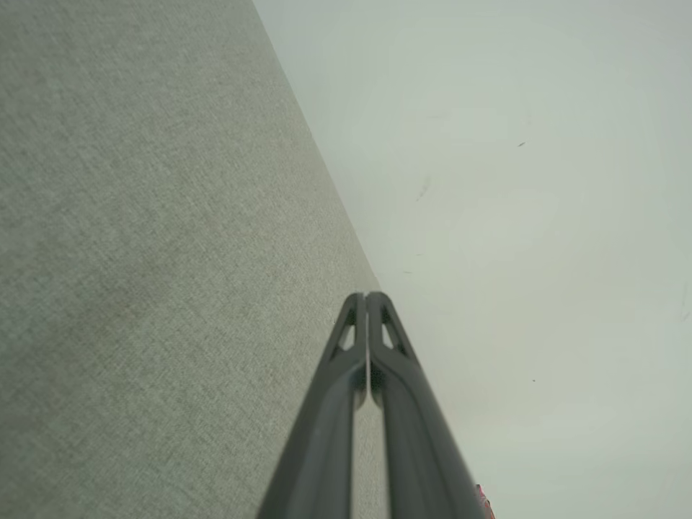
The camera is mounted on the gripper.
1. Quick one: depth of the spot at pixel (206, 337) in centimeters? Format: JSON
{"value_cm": 16.8}
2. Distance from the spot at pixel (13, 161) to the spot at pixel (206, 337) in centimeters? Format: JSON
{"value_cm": 9.8}
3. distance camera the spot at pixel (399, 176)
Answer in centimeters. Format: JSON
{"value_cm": 56.6}
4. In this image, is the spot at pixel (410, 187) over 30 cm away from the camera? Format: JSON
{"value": true}
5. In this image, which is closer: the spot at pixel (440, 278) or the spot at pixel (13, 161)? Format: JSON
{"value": "spot at pixel (13, 161)"}
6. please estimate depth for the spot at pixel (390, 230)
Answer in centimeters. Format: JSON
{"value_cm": 58.3}
